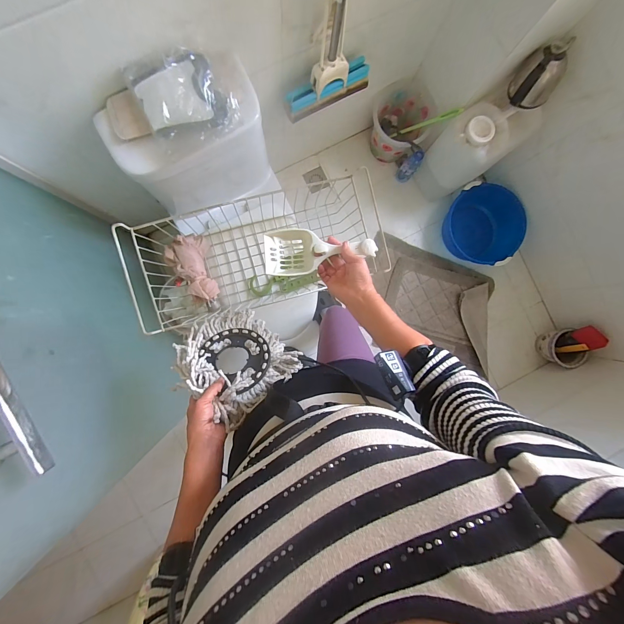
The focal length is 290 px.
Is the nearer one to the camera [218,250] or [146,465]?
[218,250]

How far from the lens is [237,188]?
927 mm

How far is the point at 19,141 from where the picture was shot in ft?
2.128

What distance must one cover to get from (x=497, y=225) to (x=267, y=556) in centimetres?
158.2

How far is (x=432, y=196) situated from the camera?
1.350m

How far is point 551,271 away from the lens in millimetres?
1383

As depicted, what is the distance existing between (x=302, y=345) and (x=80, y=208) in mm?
920

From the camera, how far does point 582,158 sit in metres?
1.069

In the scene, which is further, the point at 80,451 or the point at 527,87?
the point at 527,87

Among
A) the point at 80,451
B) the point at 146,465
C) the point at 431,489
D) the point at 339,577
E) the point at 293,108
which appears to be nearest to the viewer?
the point at 339,577

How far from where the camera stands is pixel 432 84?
111.0 cm

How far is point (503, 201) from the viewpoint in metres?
1.307

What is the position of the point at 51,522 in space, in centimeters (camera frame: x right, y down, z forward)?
(-38.8, 31.3, 43.5)

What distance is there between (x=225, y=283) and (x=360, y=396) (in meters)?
0.632

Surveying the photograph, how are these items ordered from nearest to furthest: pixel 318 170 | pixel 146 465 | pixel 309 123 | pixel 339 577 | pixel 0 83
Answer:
pixel 339 577
pixel 0 83
pixel 309 123
pixel 318 170
pixel 146 465

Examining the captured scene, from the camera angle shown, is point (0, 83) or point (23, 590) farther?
point (23, 590)

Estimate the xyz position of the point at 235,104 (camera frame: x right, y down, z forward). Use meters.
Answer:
(-0.171, -0.465, 0.655)

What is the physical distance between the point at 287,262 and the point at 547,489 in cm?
53.3

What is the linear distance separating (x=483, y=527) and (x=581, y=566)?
42 mm

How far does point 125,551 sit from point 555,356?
230.7 cm

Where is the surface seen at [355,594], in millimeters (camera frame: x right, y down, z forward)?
(25, 165, 170)

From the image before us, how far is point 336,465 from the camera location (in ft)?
0.847

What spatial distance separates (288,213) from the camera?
0.956 meters
